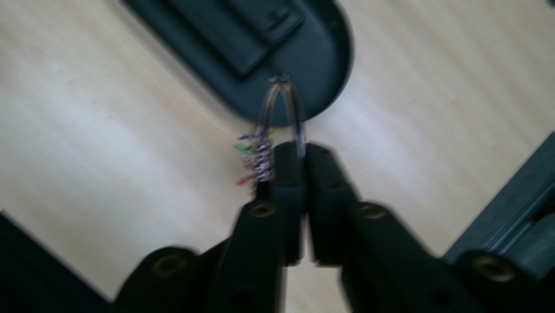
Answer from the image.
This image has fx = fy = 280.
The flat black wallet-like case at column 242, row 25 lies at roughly 0.28 meters from the camera.
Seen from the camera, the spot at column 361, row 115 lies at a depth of 0.32 meters.
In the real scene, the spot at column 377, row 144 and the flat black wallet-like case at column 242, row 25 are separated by 0.19 meters, point to point.
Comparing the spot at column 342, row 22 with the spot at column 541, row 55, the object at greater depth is the spot at column 541, row 55.
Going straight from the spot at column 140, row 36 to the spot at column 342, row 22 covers 0.21 meters.
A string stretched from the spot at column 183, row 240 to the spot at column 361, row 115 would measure 0.24 meters.
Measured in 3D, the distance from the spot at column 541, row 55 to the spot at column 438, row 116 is 0.15 meters.
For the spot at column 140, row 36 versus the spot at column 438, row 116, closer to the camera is the spot at column 140, row 36.
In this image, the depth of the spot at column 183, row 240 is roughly 0.30 meters.
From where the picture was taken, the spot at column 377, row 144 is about 0.32 meters away.
